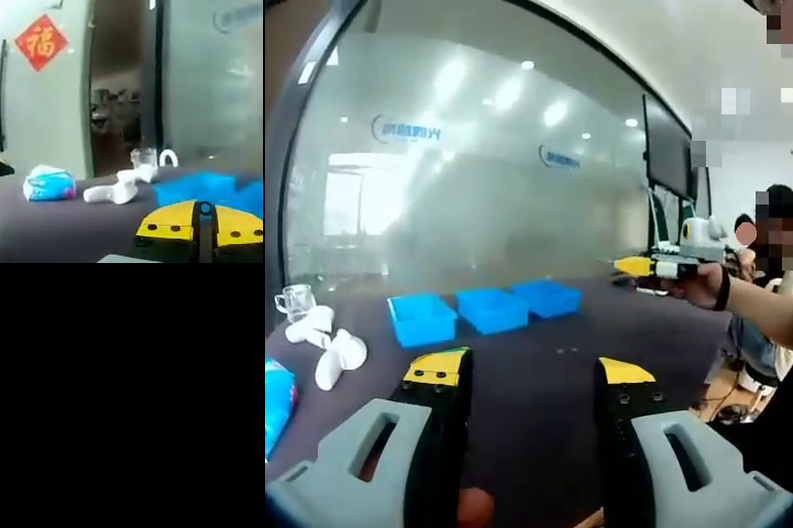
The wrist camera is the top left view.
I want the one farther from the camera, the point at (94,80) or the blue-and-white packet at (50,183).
the point at (94,80)
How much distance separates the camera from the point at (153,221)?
roughly 3.7 inches
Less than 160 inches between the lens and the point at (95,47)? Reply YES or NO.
YES
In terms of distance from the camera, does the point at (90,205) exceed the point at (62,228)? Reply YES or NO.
YES
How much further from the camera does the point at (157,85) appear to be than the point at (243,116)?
roughly 12.7 inches
